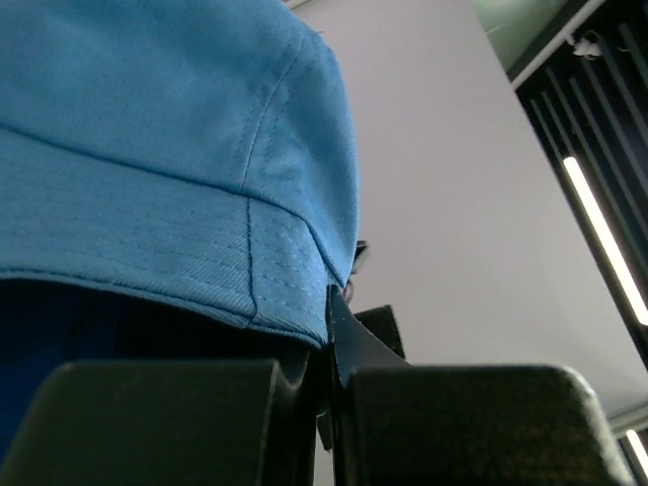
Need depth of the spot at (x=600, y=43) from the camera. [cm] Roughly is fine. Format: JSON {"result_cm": 197}
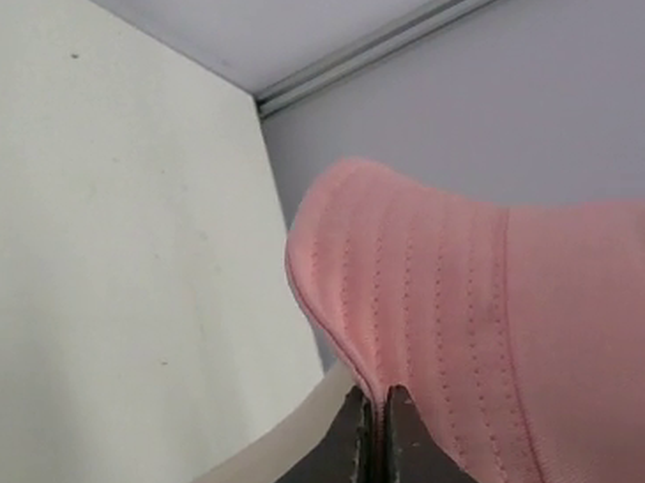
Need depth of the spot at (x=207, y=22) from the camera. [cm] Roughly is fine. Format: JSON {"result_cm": 82}
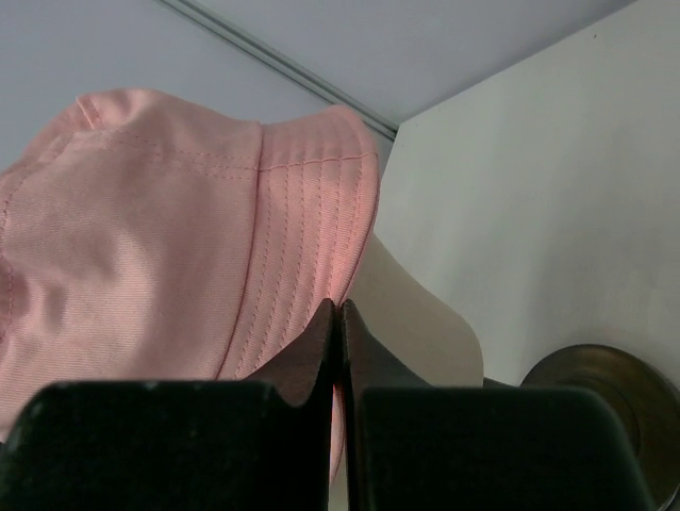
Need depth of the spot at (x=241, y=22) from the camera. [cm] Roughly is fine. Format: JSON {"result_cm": 81}
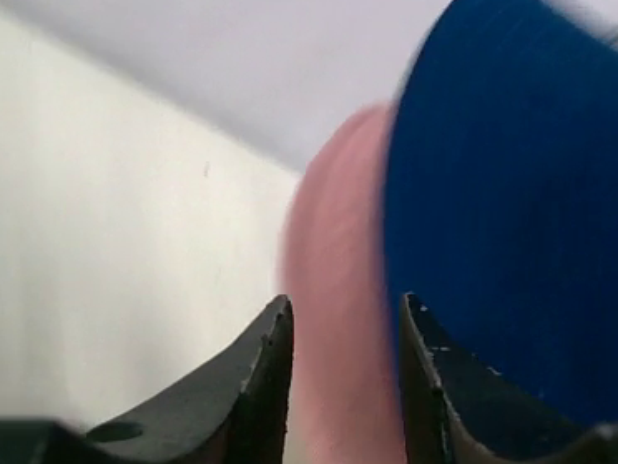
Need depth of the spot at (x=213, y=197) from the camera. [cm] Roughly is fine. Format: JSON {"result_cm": 72}
